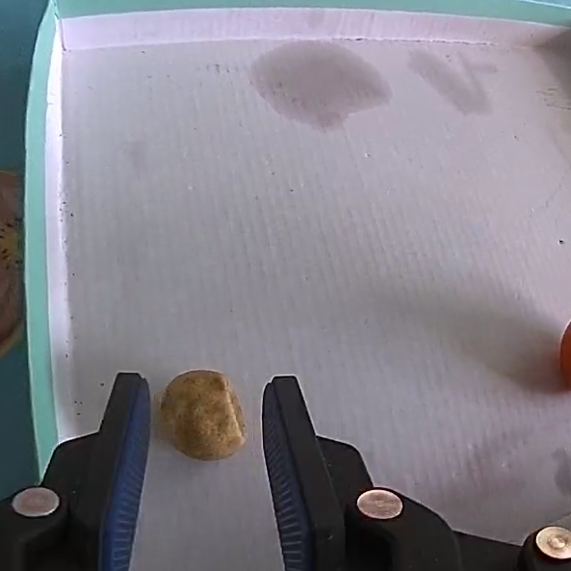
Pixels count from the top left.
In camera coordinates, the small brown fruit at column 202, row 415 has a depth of 15.6 cm.
